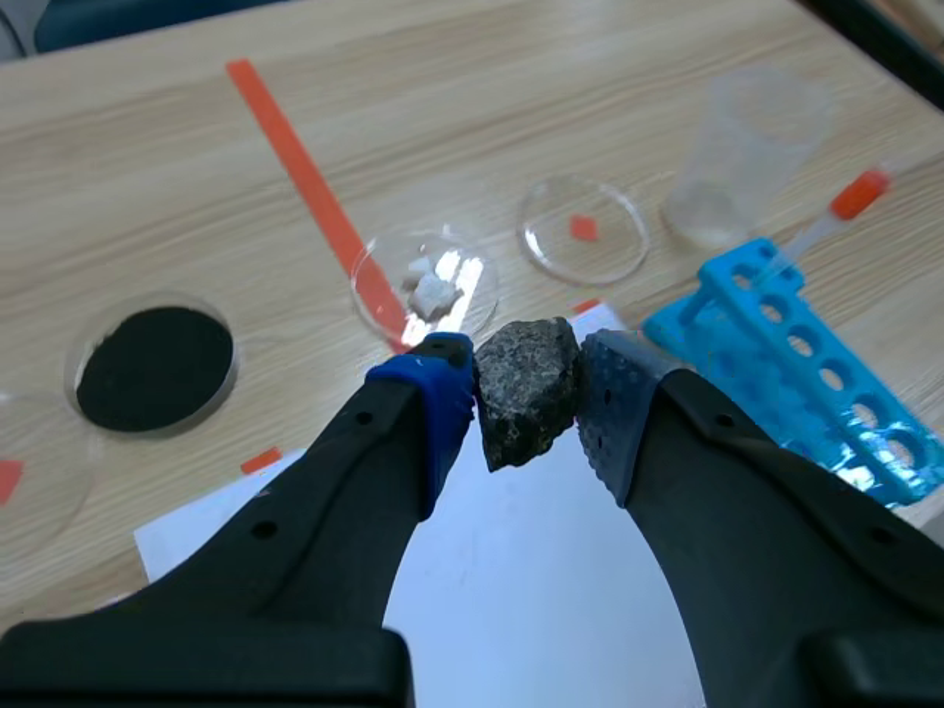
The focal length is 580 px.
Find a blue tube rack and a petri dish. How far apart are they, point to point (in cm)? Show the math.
Blue tube rack: pixel (745, 331), depth ≈ 30.1 cm
Petri dish: pixel (581, 229), depth ≈ 41.0 cm
Gap in the image plane ≈ 10.2 cm
Depth gap = 41.0 − 30.1 = 10.9 cm
Straight-line distance = √(gap in the image plane² + depth gap²) = √(10.2² + 10.9²) = 14.9 cm
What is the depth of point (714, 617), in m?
0.099
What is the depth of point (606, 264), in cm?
39.7
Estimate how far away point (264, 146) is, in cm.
42.0
